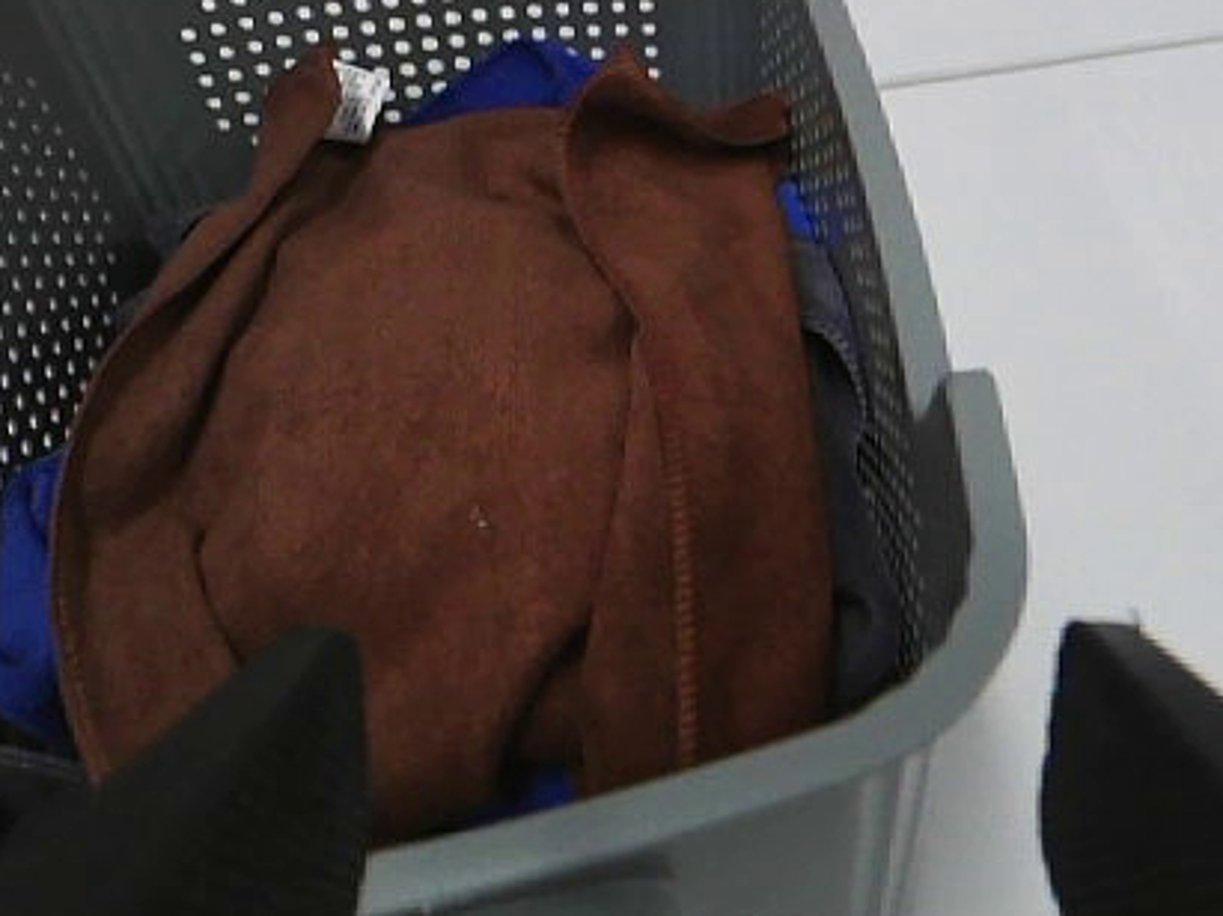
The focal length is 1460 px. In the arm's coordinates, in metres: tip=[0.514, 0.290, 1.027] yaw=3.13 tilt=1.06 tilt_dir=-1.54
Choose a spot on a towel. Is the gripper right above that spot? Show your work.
Towel: pixel (441, 468)
Going straight down, the gripper lands: below the image
Offset right in the image ≈ -0.070 m
Offset up in the image ≈ 0.146 m
Image right, in the arm's axes = (cos(yaw), sin(yaw)) = (cos(3.13), sin(3.13)) = (-1.000, 0.012)
Image up, in the arm's axes = (-sin(yaw), cos(yaw)) = (-0.012, -1.000)
Move = offset right × image right + offset up × image up = -0.070 × (-1.000, 0.012) + 0.146 × (-0.012, -1.000) = (0.068, -0.147) m
Target = tip + move = (0.514, 0.290) + (0.068, -0.147) = (0.582, 0.143) m
Distance to move = √(0.068² + (-0.147)²) = 0.162 m
Lined up (within 0.02 m)? 0.162 ≥ 0.02, so no
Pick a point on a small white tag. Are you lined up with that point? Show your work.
Small white tag: pixel (355, 99)
Going straight down, the gripper lands: below the image
Offset right in the image ≈ -0.133 m
Offset up in the image ≈ 0.343 m
Image right, in the arm's axes = (cos(yaw), sin(yaw)) = (cos(3.13), sin(3.13)) = (-1.000, 0.012)
Image up, in the arm's axes = (-sin(yaw), cos(yaw)) = (-0.012, -1.000)
Move = offset right × image right + offset up × image up = -0.133 × (-1.000, 0.012) + 0.343 × (-0.012, -1.000) = (0.129, -0.345) m
Target = tip + move = (0.514, 0.290) + (0.129, -0.345) = (0.643, -0.055) m
Distance to move = √(0.129² + (-0.345)²) = 0.368 m
Lined up (within 0.02 m)? 0.368 ≥ 0.02, so no
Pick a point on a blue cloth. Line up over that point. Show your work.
Blue cloth: pixel (498, 78)
Going straight down, the gripper lands: below the image
Offset right in the image ≈ -0.086 m
Offset up in the image ≈ 0.367 m
Image right, in the arm's axes = (cos(yaw), sin(yaw)) = (cos(3.13), sin(3.13)) = (-1.000, 0.012)
Image up, in the arm's axes = (-sin(yaw), cos(yaw)) = (-0.012, -1.000)
Move = offset right × image right + offset up × image up = -0.086 × (-1.000, 0.012) + 0.367 × (-0.012, -1.000) = (0.082, -0.368) m
Target = tip + move = (0.514, 0.290) + (0.082, -0.368) = (0.596, -0.078) m
Distance to move = √(0.082² + (-0.368)²) = 0.377 m
Lined up already (within 0.02 m)? 0.377 ≥ 0.02, so no
